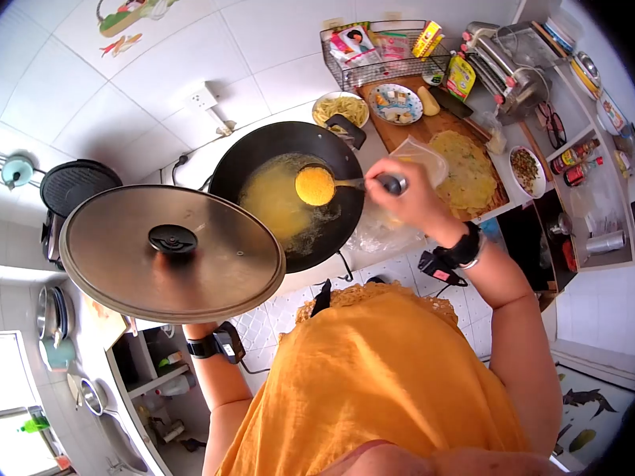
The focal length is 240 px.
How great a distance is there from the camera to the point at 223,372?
0.33 m

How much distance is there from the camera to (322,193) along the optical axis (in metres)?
0.51

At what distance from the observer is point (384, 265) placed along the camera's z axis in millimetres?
1366

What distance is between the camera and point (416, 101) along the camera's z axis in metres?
0.69

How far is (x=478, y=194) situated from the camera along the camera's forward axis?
634 millimetres

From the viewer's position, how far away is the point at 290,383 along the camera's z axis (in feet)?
0.80

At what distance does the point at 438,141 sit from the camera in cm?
66.8

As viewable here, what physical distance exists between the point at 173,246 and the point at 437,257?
381 mm

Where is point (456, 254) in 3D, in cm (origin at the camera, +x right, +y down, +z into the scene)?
(20.3, 2.2, 31.2)

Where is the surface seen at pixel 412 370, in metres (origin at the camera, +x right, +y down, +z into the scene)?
(0.097, 0.129, 0.203)

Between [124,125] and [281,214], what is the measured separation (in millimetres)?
582

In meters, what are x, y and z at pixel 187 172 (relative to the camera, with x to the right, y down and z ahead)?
(-0.464, -0.242, 0.766)

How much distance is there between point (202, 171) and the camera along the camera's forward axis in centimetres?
74.7

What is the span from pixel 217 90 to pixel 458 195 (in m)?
0.77

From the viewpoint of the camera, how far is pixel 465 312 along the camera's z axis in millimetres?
1240

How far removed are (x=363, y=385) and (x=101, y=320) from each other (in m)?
1.12
